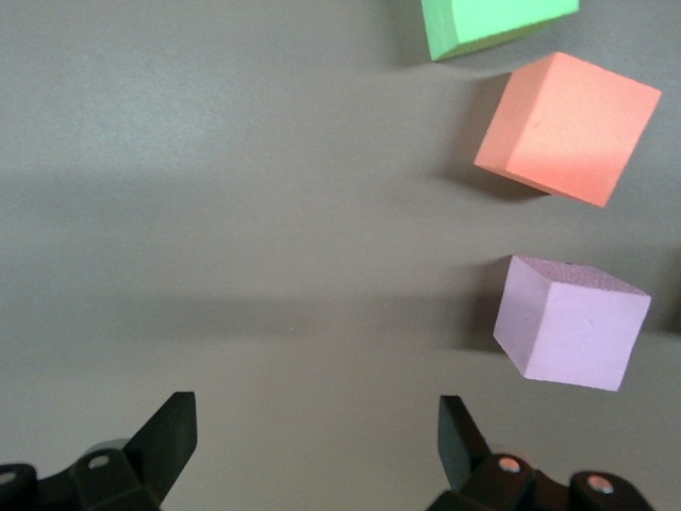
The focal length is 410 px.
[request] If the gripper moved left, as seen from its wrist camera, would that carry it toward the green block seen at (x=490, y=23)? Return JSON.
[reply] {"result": "no"}
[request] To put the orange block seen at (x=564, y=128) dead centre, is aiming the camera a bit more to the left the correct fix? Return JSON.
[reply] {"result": "no"}
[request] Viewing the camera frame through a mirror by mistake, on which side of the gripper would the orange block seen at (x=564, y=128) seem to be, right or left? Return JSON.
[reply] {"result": "left"}
